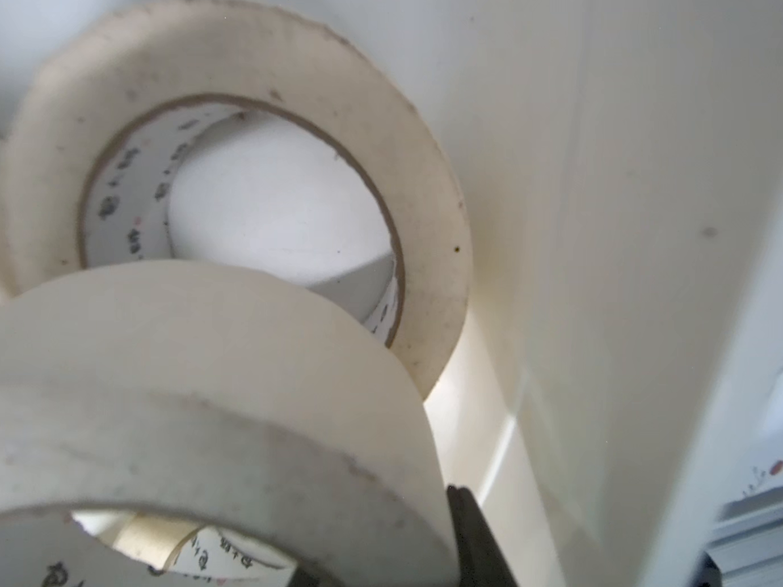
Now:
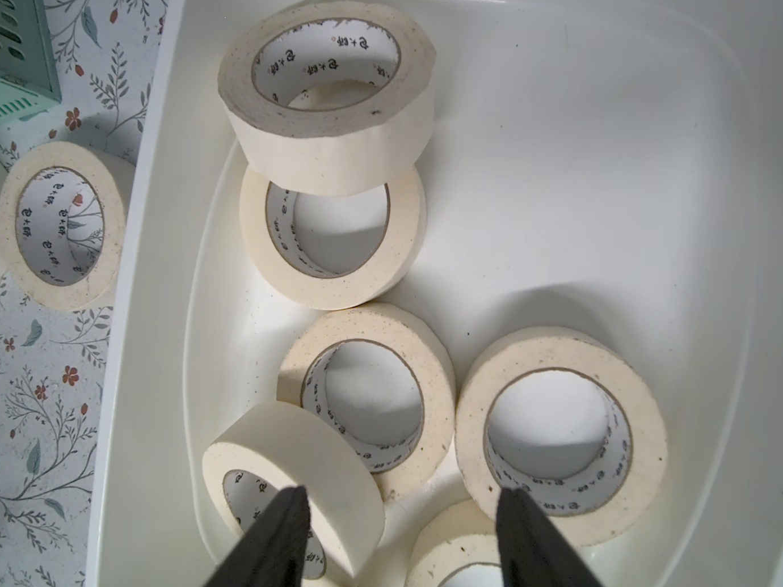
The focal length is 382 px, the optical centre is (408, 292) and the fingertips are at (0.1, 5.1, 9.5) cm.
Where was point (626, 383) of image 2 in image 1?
[347, 93]
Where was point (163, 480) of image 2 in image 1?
out of view
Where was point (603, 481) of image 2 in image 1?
[385, 319]
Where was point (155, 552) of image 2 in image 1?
out of view
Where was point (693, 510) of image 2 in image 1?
[525, 326]
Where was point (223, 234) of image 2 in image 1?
out of view
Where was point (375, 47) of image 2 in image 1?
out of view
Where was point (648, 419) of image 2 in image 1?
[415, 169]
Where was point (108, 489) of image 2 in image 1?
out of view
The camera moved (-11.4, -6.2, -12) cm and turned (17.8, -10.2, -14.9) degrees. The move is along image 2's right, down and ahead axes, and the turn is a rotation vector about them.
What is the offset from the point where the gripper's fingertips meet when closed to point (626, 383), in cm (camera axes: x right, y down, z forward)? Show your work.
Same point in image 1: (347, 93)
Lens distortion: small
With the camera's turn undone = (347, 93) rotated by (-17.8, 10.2, 14.9) degrees = (451, 226)
Parallax in x = 451 − 626 = -175 px
Pixels from centre = 451 − 408 = 43 px
Depth = (focal length × move right − pixels from centre × move ahead) / parallax = (382 × (-11.4) − 43 × (-12)) / (-175) = (-4354.8 − (-516)) / (-175) = -3838.8 / (-175) = 21.9 cm
Right of the camera ≈ 12.5 cm
Down from the camera ≈ 4.9 cm
From the fingertips = (right, down, depth) − fingertips = (12.5, 4.9, 21.9) − (0.1, 5.1, 9.5) = (12.4, -0.2, 12.4) cm
If I closed now, would that point be between the fingertips? no
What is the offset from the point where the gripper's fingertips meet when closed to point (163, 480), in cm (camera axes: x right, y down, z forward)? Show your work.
Same point in image 1: out of view, so can't triangulate
Depth ≈ 26.2 cm
Right of the camera ≈ -16.9 cm
Down from the camera ≈ 12.0 cm
From the fingertips = (right, down, depth) − fingertips = (-16.9, 12.0, 26.2) − (0.1, 5.1, 9.5) = (-17.0, 6.9, 16.7) cm
If I closed now, would that point be between the fingertips? no
